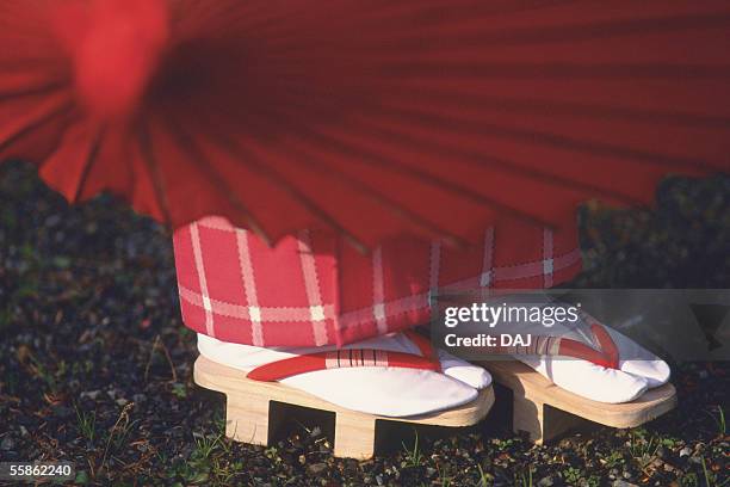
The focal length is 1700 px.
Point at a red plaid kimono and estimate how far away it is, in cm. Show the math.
Location: (346, 278)
Endpoints: (181, 293), (579, 260)
Apparent size = sqrt((579 - 181)**2 + (293 - 260)**2) = 399 px
Real size ~ 31.0 cm
Distance = focal length * real size / apparent size = 1700 * 31.0 / 399 = 132.1 cm
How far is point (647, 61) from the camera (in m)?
1.146
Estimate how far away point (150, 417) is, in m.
1.530
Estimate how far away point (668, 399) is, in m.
1.383
